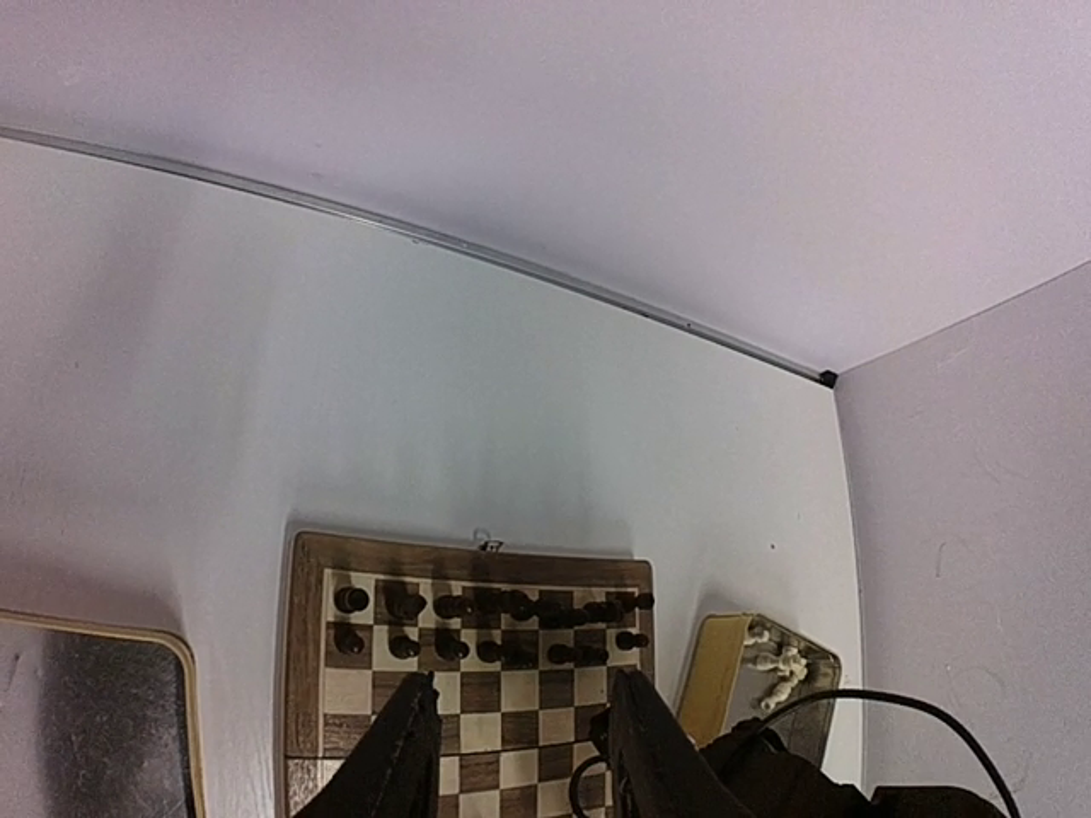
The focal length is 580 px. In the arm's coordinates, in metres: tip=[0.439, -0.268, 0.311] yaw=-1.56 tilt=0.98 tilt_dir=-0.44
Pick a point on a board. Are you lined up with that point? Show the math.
Board: at (513, 748)
Where the gripper would land, going straight down: (271, 636)
Offset right in the picture: about 0.164 m
Offset up in the picture: about -0.073 m
Picture right, in the arm's axes = (cos(yaw), sin(yaw)) = (cos(-1.56), sin(-1.56)) = (0.011, -1.000)
Picture up, in the arm's axes = (-sin(yaw), cos(yaw)) = (1.000, 0.011)
Move = offset right * picture right + offset up * picture up = 0.164 * (0.011, -1.000) + (-0.073) * (1.000, 0.011) = (-0.071, -0.165) m
New position = tip + move = (0.439, -0.268) + (-0.071, -0.165) = (0.368, -0.433) m
Distance to move = sqrt((-0.071)^2 + (-0.165)^2) = 0.180 m
Lined up (within 0.02 m)? 0.180 >= 0.02, so no
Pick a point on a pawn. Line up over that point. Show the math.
Pawn: at (626, 639)
Where the gripper would land, going straight down: (271, 636)
Offset right in the picture: about 0.259 m
Offset up in the picture: about 0.005 m
Picture right, in the arm's axes = (cos(yaw), sin(yaw)) = (cos(-1.56), sin(-1.56)) = (0.011, -1.000)
Picture up, in the arm's axes = (-sin(yaw), cos(yaw)) = (1.000, 0.011)
Move = offset right * picture right + offset up * picture up = 0.259 * (0.011, -1.000) + 0.005 * (1.000, 0.011) = (0.008, -0.259) m
New position = tip + move = (0.439, -0.268) + (0.008, -0.259) = (0.447, -0.527) m
Distance to move = sqrt(0.008^2 + (-0.259)^2) = 0.259 m
Lined up before the move (within 0.02 m)? 0.259 >= 0.02, so no
